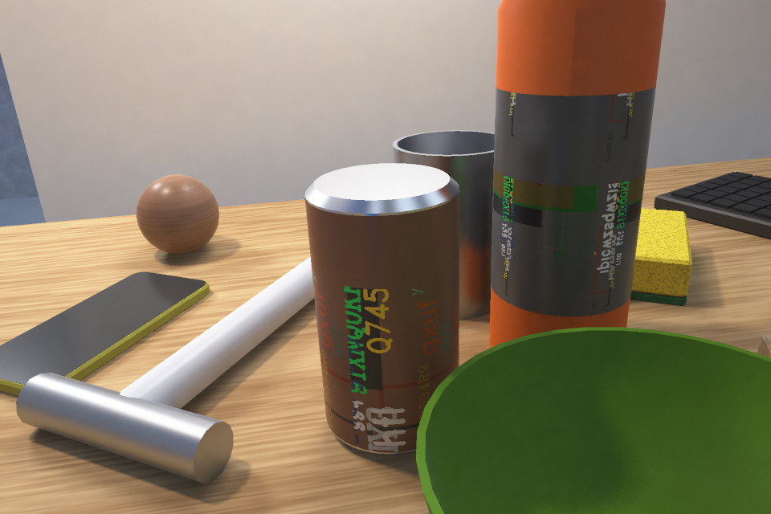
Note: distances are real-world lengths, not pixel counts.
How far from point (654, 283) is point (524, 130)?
17.6 cm

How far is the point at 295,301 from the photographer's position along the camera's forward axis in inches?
15.70

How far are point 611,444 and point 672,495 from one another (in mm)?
29

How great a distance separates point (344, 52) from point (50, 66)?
0.336 m

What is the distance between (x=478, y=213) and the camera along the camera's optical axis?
37.3cm

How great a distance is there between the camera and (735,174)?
0.617 meters

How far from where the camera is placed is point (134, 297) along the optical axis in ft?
1.414

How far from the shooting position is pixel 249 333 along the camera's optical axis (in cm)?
35.7

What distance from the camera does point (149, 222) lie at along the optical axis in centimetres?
49.1

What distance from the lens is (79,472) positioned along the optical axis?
0.919 feet

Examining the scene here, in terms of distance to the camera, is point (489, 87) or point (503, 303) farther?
point (489, 87)

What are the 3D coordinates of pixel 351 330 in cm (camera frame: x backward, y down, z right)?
(-25.6, 3.1, -1.4)

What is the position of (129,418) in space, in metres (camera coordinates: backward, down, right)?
(-0.275, 0.072, -0.115)

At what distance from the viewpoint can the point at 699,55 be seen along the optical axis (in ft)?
2.718

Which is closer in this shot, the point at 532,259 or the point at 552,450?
the point at 552,450

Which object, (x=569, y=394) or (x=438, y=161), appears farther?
(x=438, y=161)

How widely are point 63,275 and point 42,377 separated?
0.703 feet

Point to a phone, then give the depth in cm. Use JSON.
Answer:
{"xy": [97, 328], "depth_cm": 39.0}

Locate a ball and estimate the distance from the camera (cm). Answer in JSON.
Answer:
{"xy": [177, 214], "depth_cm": 48.9}
